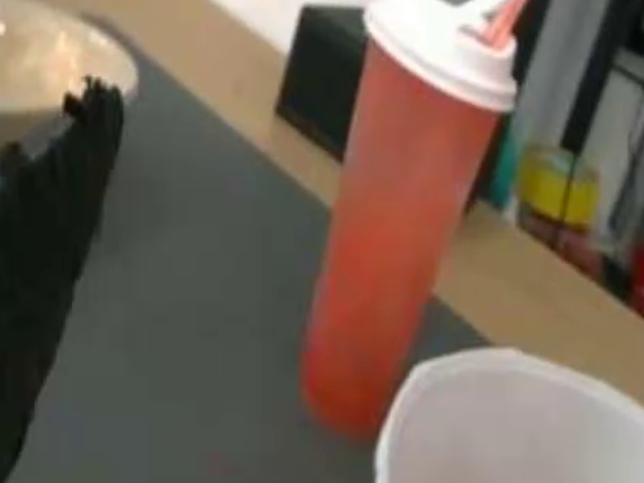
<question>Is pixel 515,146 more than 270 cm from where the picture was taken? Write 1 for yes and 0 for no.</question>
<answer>0</answer>
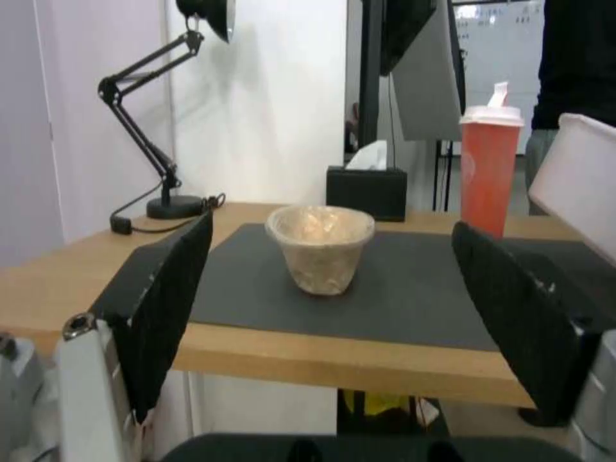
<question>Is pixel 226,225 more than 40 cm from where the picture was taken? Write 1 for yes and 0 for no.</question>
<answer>1</answer>
